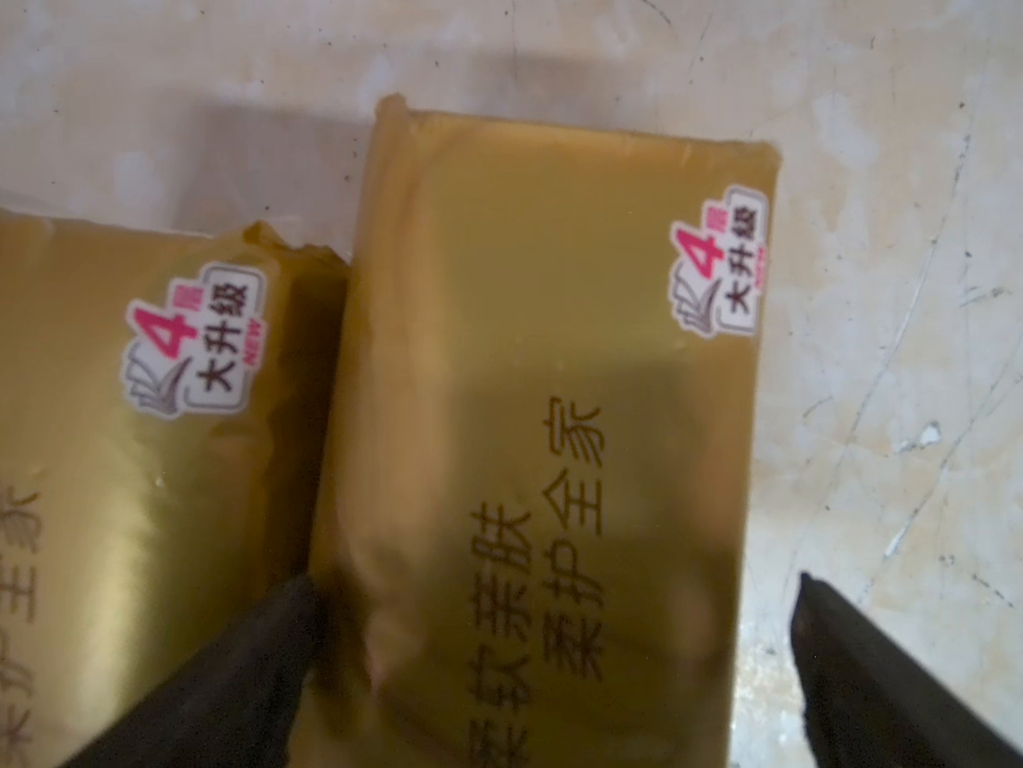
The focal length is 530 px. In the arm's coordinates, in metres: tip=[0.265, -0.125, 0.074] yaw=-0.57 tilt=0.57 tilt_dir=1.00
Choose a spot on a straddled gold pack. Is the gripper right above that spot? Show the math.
Straddled gold pack: pixel (544, 417)
Spot straight below the gripper: (547, 609)
Gap right in the picture ~ -0.001 m
Gap up in the picture ~ 0.033 m
Picture right, in the arm's axes = (cos(yaw), sin(yaw)) = (cos(-0.57), sin(-0.57)) = (0.842, -0.540)
Picture up, in the arm's axes = (-sin(yaw), cos(yaw)) = (0.540, 0.842)
Move = gap right * picture right + gap up * picture up = -0.001 * (0.842, -0.540) + 0.033 * (0.540, 0.842) = (0.017, 0.028) m
Goal = tip + move = (0.265, -0.125) + (0.017, 0.028) = (0.282, -0.097) m
Length of the move = sqrt(0.017**2 + 0.028**2) = 0.033 m
Lined up (within 0.02 m)? 0.033 >= 0.02, so no
